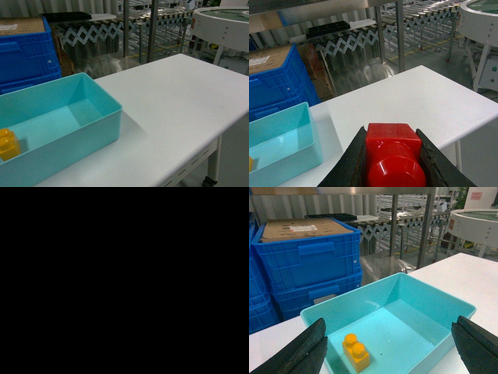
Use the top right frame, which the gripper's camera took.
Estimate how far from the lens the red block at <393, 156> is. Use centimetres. 7.2 cm
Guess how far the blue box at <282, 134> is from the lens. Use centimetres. 62.0 cm
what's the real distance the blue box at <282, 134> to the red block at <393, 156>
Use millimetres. 679 mm
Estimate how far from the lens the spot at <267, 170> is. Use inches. 15.8 in
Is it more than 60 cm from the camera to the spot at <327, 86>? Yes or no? Yes
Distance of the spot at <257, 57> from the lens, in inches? 33.4 in
